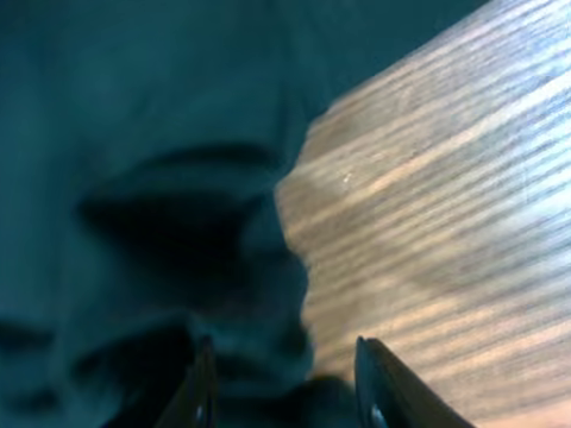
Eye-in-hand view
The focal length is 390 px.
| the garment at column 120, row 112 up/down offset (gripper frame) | 0.048 meters up |
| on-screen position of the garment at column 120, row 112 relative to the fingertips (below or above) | above |
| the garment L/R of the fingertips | left |
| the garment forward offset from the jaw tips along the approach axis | 0.059 meters |
